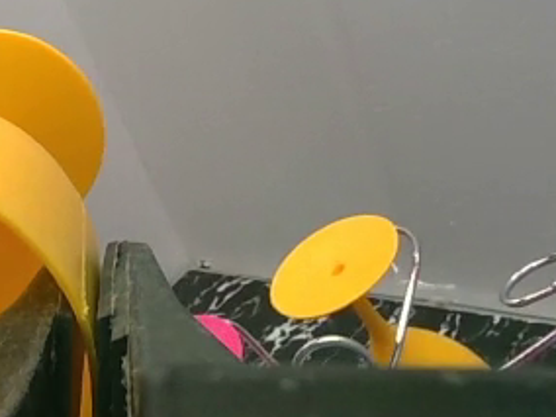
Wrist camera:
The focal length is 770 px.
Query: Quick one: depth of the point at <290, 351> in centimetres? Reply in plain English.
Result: From the lens, the point at <290, 351> is about 93.5 cm away.
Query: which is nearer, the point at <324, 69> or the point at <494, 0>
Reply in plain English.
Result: When the point at <324, 69> and the point at <494, 0> are compared by distance to the camera, the closer is the point at <494, 0>.
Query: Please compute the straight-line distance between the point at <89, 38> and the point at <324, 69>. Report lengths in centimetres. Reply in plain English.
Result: The real-world distance between the point at <89, 38> and the point at <324, 69> is approximately 36.9 cm.
